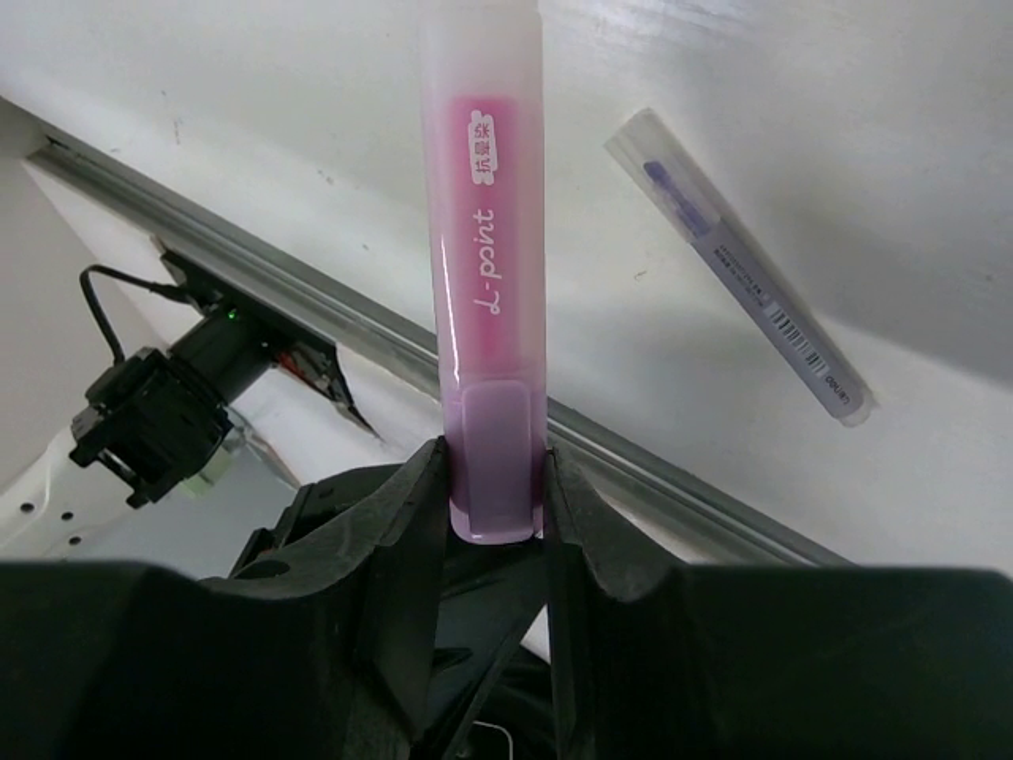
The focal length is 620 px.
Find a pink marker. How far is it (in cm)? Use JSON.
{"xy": [480, 43], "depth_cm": 10.5}
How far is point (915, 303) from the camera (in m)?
0.163
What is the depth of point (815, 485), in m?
0.243
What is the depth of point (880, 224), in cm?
15.3
